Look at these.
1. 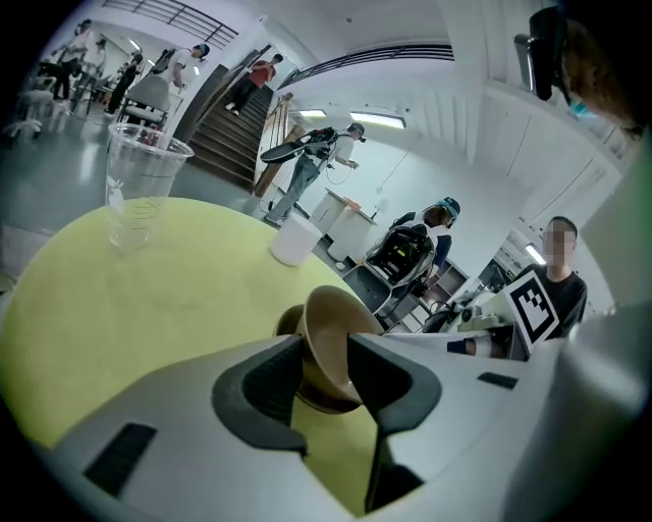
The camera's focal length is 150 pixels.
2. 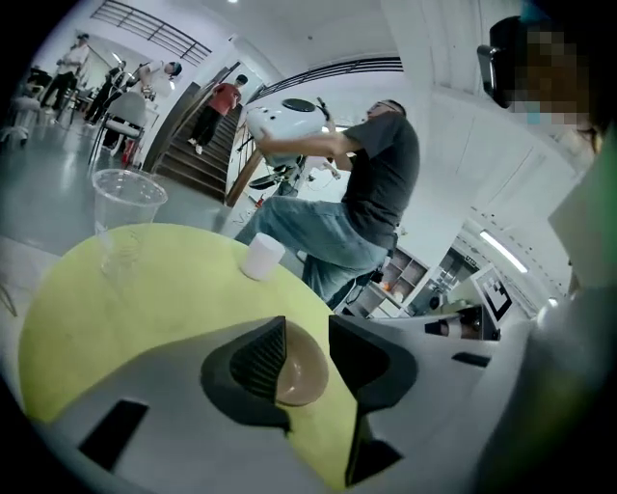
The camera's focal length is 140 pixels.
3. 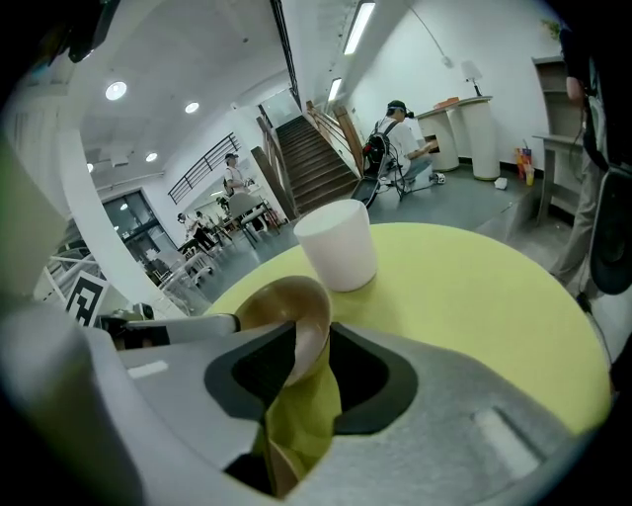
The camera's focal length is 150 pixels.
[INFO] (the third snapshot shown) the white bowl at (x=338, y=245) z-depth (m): 0.14
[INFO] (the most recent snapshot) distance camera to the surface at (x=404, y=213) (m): 1.12
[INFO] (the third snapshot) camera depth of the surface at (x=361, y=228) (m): 0.15
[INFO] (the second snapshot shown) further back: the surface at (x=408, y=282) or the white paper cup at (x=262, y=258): surface at (x=408, y=282)
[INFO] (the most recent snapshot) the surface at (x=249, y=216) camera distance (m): 2.09
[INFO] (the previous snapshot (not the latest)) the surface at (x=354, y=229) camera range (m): 0.50
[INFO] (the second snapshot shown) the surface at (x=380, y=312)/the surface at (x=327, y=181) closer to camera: surface at (x=380, y=312)
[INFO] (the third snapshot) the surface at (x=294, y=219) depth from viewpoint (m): 2.38
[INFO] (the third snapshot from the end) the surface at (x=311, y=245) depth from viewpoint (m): 0.31
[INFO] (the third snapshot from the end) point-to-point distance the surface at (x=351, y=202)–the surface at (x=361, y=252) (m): 0.77
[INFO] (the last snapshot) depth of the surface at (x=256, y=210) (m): 2.04
